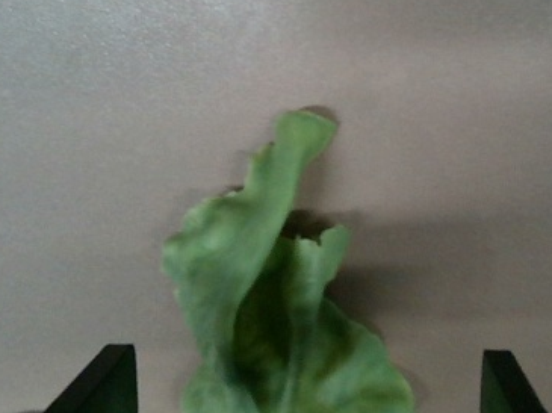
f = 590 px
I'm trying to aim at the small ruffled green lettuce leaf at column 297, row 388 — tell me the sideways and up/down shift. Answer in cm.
left by 0.4 cm, down by 0.5 cm
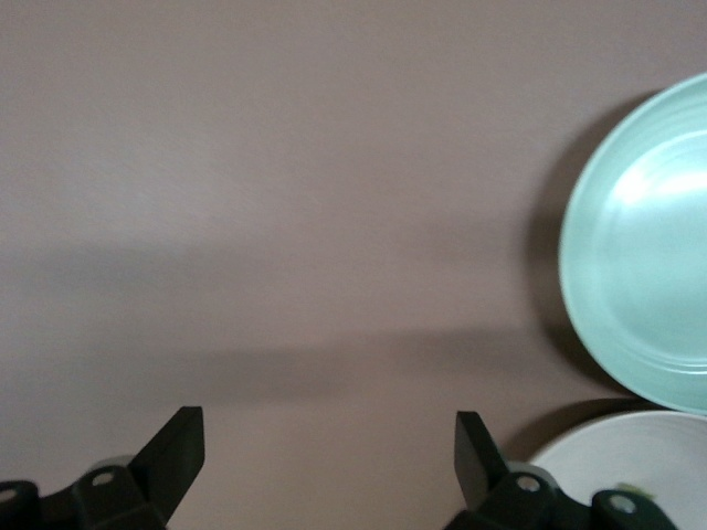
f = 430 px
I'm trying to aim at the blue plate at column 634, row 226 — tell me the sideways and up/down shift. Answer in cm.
right by 17.7 cm, up by 8.0 cm
